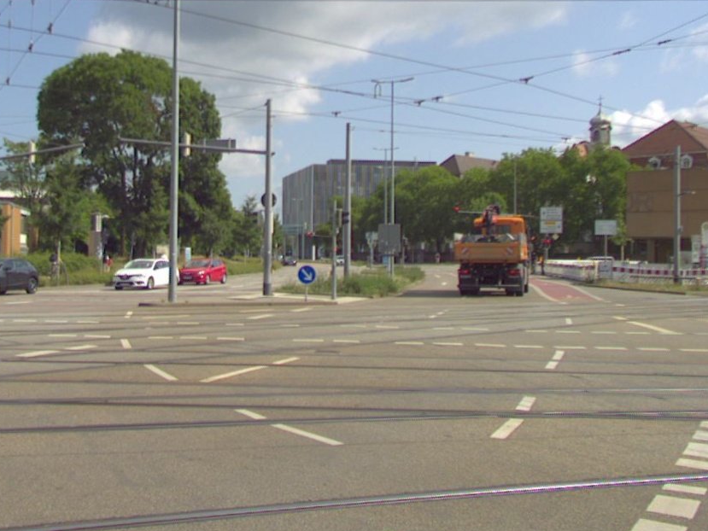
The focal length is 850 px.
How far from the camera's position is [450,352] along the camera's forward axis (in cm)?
1581

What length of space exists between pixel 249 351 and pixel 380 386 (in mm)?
4315

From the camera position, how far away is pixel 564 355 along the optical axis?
1586cm

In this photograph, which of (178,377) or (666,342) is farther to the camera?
(666,342)

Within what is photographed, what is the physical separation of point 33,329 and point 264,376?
27.9ft

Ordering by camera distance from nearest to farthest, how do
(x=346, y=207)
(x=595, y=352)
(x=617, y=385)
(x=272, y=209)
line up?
(x=617, y=385)
(x=595, y=352)
(x=272, y=209)
(x=346, y=207)

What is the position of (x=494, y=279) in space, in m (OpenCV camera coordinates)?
(5.39, 0.52, 35.80)

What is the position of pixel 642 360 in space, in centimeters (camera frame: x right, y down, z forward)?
(464, 151, 1550)

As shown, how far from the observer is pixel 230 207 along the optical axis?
78195 mm

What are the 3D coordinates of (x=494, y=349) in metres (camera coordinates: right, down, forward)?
(2.51, 1.50, 16.74)

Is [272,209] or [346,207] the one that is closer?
[272,209]

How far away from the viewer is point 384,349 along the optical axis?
15965 millimetres

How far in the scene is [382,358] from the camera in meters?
14.5

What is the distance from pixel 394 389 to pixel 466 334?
29.7ft

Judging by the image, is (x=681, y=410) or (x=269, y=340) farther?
(x=269, y=340)

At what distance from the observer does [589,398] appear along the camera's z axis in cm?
1092

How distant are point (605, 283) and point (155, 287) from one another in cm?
2417

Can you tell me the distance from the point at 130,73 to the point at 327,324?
59.6 meters

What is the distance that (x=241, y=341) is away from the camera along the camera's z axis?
1650 cm

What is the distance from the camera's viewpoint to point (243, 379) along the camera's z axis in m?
11.6

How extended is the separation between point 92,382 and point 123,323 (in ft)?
31.6

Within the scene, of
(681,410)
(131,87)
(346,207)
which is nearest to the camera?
(681,410)

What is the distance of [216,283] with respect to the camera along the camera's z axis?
154 feet
